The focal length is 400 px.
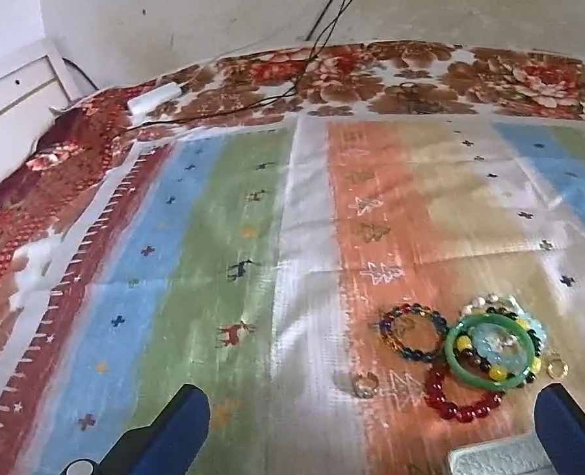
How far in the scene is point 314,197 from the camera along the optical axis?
52.1 cm

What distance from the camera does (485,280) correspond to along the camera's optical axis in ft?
1.165

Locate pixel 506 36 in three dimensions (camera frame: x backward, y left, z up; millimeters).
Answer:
(-892, -553, 582)

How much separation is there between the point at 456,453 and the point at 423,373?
0.120 meters

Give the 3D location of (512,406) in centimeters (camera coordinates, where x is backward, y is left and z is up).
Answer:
(-24.4, -16.0, -12.5)

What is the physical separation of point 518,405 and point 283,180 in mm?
422

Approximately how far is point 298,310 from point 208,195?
271 millimetres

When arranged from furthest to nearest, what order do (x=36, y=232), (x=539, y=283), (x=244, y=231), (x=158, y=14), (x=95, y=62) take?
(x=95, y=62), (x=158, y=14), (x=36, y=232), (x=244, y=231), (x=539, y=283)

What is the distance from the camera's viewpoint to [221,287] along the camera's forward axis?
39.8 centimetres

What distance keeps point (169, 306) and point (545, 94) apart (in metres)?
0.919

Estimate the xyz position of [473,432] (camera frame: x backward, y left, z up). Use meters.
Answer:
(-0.235, -0.124, -0.137)

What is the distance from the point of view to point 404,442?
9.46 inches

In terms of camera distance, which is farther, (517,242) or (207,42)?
(207,42)

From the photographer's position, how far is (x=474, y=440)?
23.1 centimetres

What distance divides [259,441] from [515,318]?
233mm

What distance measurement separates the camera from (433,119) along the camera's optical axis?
0.709m

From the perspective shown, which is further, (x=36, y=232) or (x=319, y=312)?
(x=36, y=232)

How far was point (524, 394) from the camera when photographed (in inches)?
9.87

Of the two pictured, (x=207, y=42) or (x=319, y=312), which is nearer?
(x=319, y=312)

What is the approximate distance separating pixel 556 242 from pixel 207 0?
1.015 meters

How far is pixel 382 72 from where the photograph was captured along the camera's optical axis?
899 millimetres

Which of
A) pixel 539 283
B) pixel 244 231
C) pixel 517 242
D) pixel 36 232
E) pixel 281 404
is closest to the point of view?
pixel 281 404

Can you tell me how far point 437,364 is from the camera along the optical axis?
289mm
